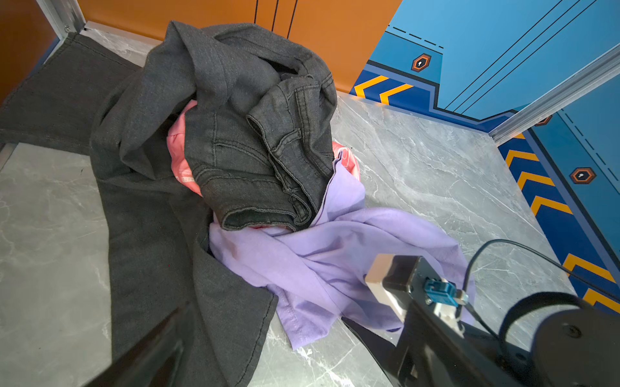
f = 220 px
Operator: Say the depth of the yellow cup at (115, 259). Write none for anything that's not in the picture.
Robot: none
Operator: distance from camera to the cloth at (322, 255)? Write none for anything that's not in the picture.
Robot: From where the picture was taken, the cloth at (322, 255) is about 10.6 inches away.
